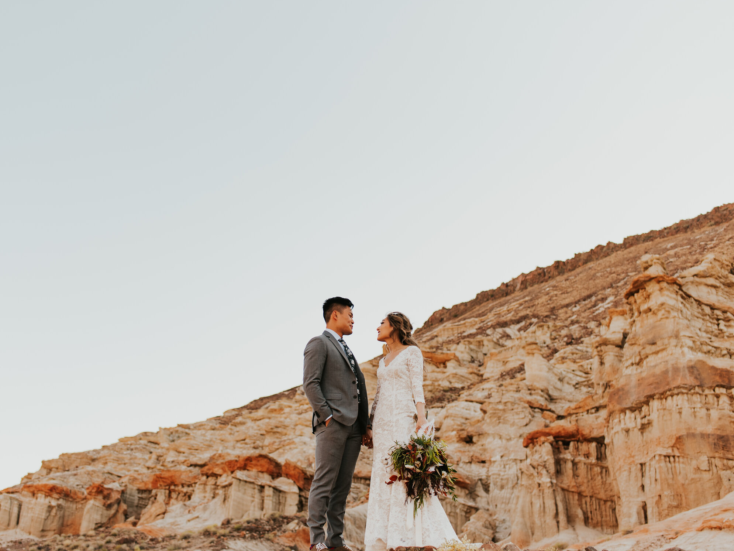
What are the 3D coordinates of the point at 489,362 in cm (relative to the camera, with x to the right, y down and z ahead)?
(619, 439, 3228)

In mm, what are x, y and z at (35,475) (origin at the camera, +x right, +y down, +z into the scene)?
(-17853, 10792, 33043)

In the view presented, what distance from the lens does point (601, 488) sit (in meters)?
16.9

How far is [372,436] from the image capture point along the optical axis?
6.64 m

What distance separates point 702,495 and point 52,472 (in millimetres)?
31447

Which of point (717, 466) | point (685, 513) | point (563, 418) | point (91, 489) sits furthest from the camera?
point (91, 489)

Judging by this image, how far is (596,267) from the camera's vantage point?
186ft

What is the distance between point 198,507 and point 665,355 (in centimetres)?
1448

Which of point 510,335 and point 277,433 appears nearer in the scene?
point 277,433

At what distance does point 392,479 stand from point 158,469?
82.0 ft

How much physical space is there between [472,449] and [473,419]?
2077 mm

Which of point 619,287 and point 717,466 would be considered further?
point 619,287

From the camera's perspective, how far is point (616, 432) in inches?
620

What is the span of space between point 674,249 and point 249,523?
129 ft

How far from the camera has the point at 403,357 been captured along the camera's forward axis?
6.35 meters

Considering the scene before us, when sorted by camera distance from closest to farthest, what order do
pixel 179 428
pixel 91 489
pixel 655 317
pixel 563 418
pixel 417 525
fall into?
pixel 417 525 → pixel 655 317 → pixel 563 418 → pixel 91 489 → pixel 179 428

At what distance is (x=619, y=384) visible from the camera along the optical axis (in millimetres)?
16331

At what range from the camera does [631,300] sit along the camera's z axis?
58.9 ft

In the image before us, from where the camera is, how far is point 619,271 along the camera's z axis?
47.3m

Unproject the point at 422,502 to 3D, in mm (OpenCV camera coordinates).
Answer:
(512, 2099, 5881)

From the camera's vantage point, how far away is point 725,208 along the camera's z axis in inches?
2571

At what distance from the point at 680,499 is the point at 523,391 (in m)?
10.5

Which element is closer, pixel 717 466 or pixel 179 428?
pixel 717 466
